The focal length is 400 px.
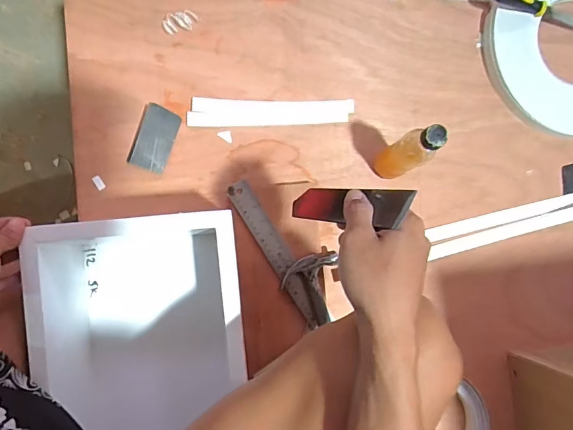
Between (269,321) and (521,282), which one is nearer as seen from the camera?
(269,321)

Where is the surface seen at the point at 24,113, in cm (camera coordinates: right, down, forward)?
(-72.0, -27.4, 111.7)

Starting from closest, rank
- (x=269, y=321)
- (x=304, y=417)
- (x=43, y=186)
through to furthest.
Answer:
(x=304, y=417) < (x=269, y=321) < (x=43, y=186)

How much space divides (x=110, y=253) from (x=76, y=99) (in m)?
0.257

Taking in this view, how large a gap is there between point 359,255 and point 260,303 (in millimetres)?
367

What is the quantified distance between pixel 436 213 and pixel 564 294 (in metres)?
0.303

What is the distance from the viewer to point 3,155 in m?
1.078

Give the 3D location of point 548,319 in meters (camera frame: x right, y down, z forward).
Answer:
(0.485, 0.196, 0.738)

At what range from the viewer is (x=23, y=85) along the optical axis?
113.4 centimetres

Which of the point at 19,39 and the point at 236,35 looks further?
the point at 19,39

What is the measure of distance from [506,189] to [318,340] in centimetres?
53.3

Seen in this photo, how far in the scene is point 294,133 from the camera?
27.39 inches

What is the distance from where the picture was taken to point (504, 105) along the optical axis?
0.744 m

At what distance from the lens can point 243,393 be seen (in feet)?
1.218

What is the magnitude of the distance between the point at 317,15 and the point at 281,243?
1.331 ft

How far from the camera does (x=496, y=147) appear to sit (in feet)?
2.440

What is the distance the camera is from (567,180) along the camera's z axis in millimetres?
740

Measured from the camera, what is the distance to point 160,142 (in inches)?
25.62

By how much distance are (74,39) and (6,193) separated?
2.024 feet

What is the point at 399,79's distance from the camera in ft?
2.354

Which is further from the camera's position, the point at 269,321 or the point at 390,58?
the point at 390,58

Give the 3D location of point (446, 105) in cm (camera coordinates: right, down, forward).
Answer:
(28.2, -19.1, 72.9)

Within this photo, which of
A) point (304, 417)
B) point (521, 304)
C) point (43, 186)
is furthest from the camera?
point (43, 186)
